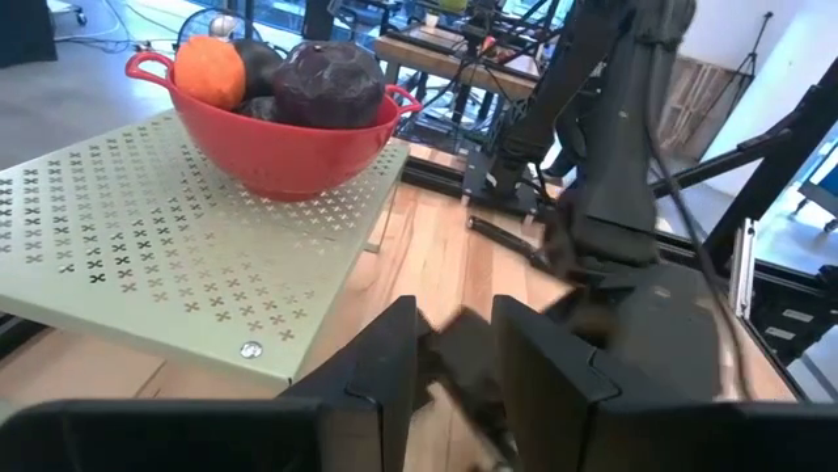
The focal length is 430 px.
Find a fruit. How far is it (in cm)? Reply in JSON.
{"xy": [207, 60], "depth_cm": 24.1}
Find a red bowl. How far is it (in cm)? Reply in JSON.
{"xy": [290, 161], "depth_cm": 25.4}
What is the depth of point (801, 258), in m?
2.798
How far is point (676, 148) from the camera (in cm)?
454.4
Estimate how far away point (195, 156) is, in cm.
32.5
